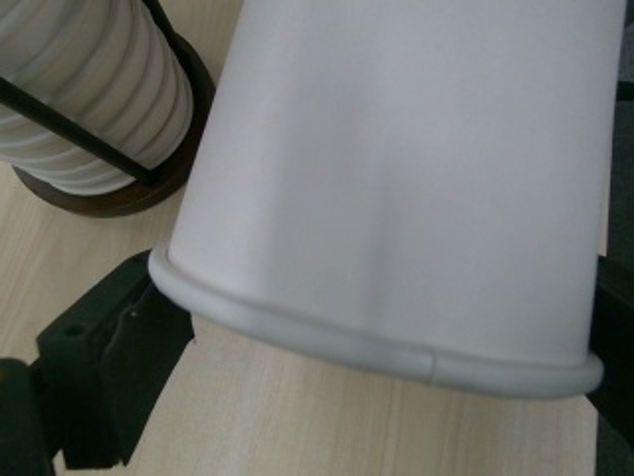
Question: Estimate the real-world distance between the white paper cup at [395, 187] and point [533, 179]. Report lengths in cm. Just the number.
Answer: 2.0

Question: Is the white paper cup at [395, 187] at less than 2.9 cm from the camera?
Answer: No.

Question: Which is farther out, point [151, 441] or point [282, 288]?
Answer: point [151, 441]

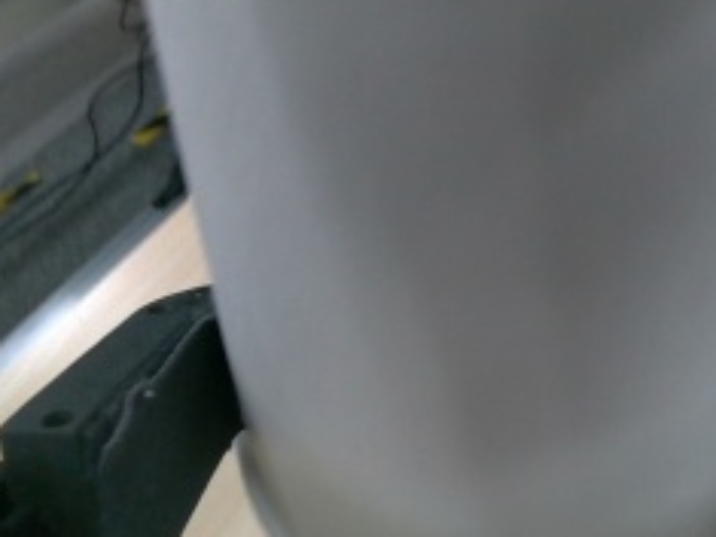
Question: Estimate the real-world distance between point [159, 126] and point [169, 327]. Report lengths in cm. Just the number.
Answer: 169.0

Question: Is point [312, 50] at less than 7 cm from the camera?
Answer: Yes.

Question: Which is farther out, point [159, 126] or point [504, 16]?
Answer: point [159, 126]

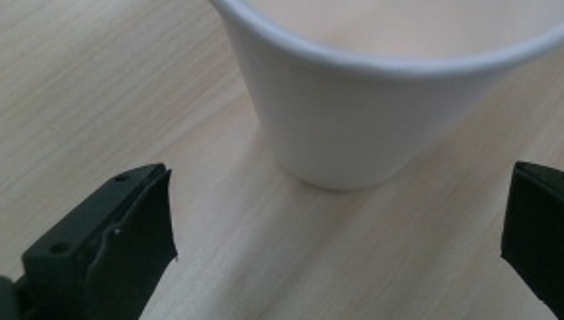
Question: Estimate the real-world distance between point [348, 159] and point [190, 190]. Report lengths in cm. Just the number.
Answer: 7.4

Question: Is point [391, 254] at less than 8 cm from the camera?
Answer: No.

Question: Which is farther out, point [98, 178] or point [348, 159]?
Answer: point [98, 178]

